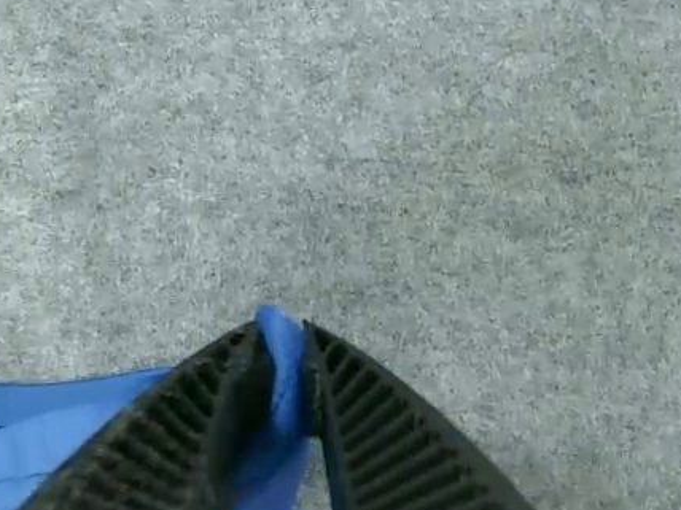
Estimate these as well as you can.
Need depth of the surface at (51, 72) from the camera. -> 281mm.
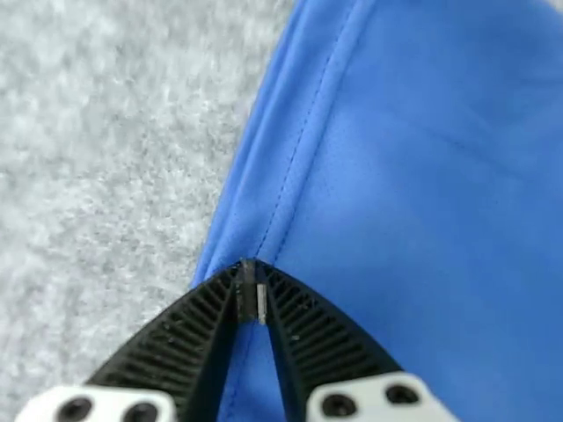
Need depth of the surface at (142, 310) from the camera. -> 123mm.
